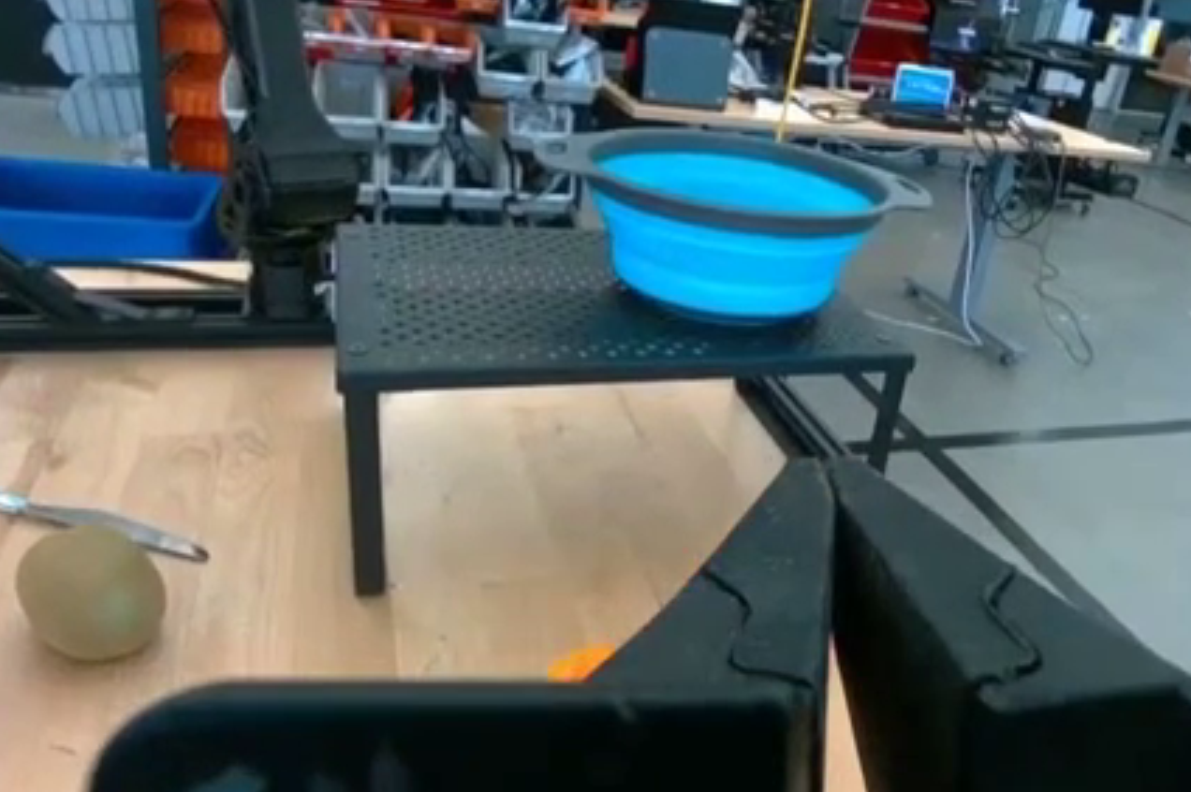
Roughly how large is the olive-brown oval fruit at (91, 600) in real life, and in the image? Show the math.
Real span ≈ 5.9 cm
Endpoints: (91, 529), (91, 661)
Span in the image = 661 - 529 = 132 px
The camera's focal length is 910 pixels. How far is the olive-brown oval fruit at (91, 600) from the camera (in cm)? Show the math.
Distance = focal length · real span / span in the image = 910 · 5.9 / 132 = 40.7 cm
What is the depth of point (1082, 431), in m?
2.716
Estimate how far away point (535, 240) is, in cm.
62.2
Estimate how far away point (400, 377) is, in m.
0.429
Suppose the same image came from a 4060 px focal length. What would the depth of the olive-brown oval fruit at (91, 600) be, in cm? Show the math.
Distance = focal length · real span / span in the image = 4060 · 5.9 / 132 = 181.5 cm
